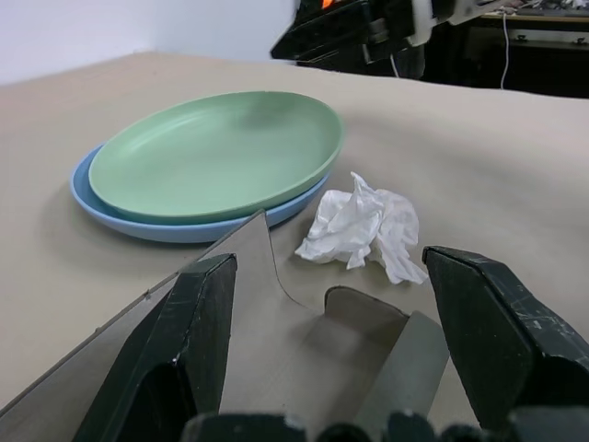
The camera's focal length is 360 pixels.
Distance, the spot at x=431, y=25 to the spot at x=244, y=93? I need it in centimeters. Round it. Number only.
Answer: 19
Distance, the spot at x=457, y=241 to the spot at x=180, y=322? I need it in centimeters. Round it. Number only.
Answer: 21
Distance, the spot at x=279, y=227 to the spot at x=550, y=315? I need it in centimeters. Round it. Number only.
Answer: 18
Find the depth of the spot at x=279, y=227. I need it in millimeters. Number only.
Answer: 240
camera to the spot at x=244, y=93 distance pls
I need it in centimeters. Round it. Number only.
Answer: 36
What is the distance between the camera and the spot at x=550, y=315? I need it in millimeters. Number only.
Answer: 65
